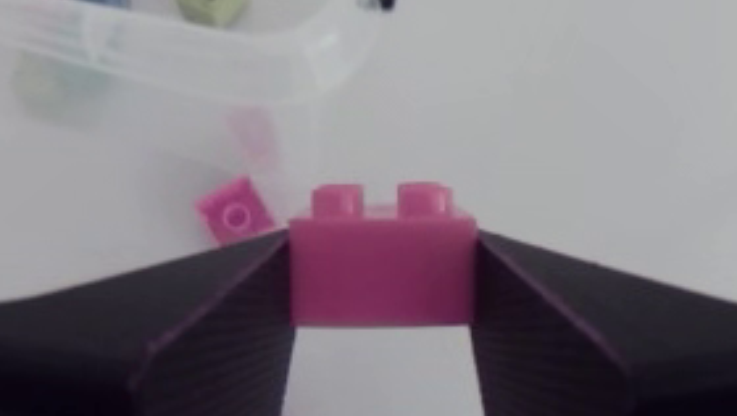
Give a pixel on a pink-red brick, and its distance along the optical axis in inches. 388,254, 4.0 in
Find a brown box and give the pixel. Brown box not visible
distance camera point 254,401 3.2 in
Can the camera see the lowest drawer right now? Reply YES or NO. NO
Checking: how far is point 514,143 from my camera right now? 12.8 in
